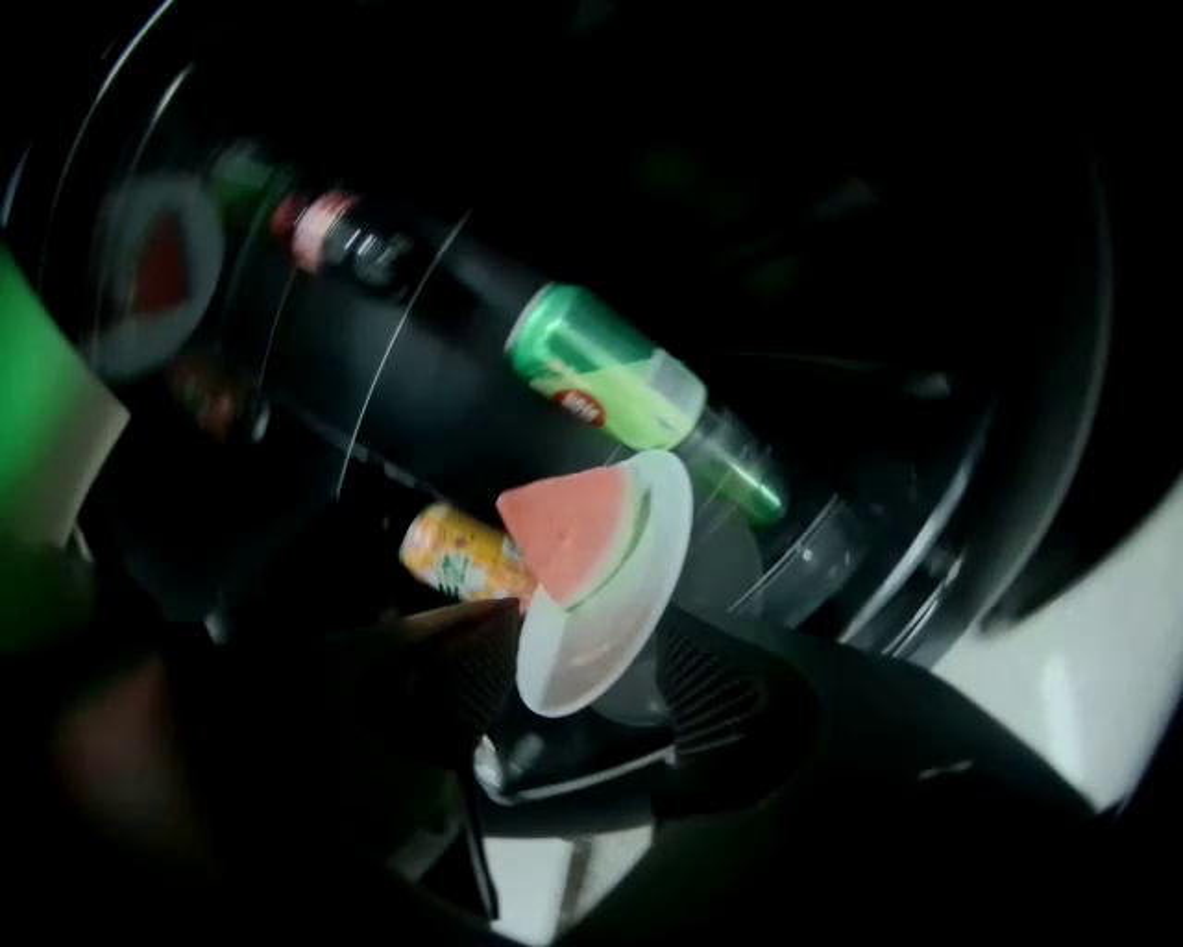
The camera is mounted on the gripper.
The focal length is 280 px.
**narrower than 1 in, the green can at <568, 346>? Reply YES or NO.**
NO

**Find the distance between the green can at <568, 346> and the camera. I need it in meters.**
0.128 m, roughly.

